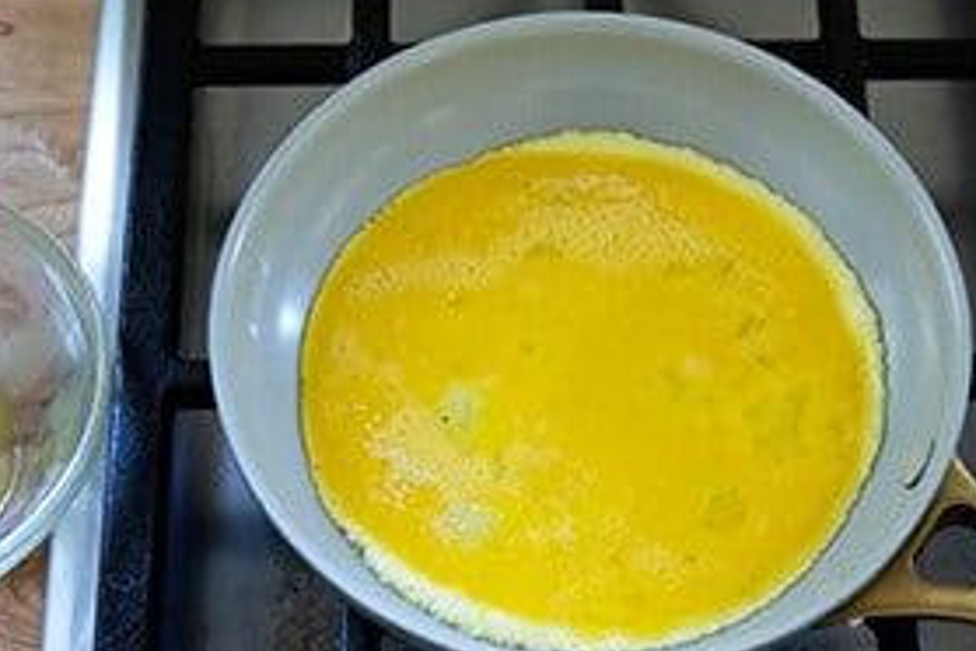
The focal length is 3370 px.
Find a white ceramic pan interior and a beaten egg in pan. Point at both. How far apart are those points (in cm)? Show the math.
White ceramic pan interior: pixel (627, 99), depth ≈ 110.9 cm
Beaten egg in pan: pixel (589, 393), depth ≈ 107.3 cm
Difference across the image ≈ 9.8 cm
Depth difference = 110.9 - 107.3 = 3.6 cm
Distance = √(difference across the image² + depth difference²) = √(9.8² + 3.6²) = 10.4 cm
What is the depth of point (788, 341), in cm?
108.0
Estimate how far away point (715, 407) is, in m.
1.070
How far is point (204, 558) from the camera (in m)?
1.105
